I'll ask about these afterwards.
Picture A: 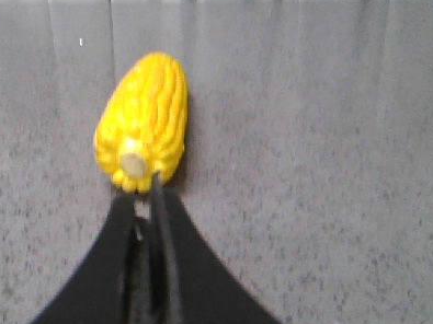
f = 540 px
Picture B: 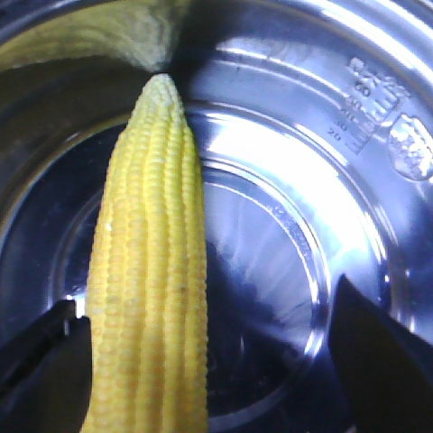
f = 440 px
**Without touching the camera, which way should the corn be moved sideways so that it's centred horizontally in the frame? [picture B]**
Right

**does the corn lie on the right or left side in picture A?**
Left

